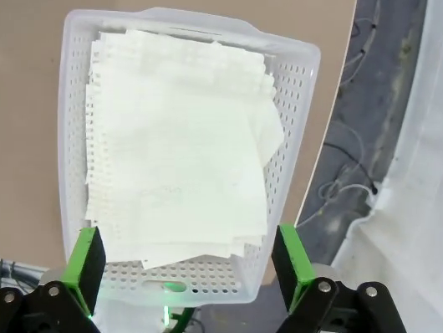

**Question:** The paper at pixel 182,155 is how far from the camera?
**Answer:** Roughly 311 mm.

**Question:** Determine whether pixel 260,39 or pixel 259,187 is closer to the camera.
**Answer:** Pixel 260,39.

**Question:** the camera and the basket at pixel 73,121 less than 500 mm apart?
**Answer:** Yes.

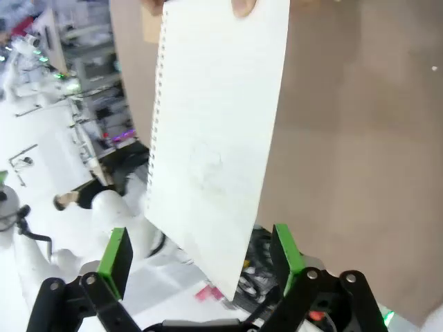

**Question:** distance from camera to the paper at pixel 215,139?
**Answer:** Roughly 162 mm.

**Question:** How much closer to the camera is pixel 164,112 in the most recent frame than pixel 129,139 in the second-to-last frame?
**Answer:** 92 mm.

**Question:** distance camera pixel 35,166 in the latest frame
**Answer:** Roughly 1949 mm.

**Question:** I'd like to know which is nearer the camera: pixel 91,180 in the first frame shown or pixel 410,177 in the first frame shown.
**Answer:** Pixel 91,180 in the first frame shown.

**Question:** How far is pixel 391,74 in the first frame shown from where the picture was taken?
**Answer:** Roughly 1294 mm.

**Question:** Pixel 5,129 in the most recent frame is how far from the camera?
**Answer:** Roughly 1690 mm.

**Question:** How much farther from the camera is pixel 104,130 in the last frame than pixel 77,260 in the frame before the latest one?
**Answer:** 2651 mm.

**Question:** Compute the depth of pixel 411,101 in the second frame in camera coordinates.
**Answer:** Roughly 198 mm.

